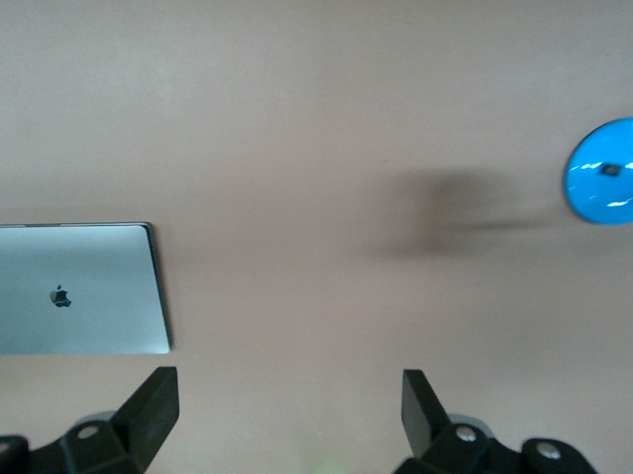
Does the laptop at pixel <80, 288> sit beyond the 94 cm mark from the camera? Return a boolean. False
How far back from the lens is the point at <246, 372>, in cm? The point at <246, 372> is at a depth of 61.4 cm.
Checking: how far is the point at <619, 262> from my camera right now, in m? The depth of the point at <619, 262> is 0.546 m.
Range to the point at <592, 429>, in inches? From the viewpoint of this photo, the point at <592, 429> is 25.1 in away.
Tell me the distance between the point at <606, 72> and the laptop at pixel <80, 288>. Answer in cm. The real-world distance between the point at <606, 72> and the laptop at pixel <80, 288> is approximately 77.1 cm.
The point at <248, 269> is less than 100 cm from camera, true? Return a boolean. True
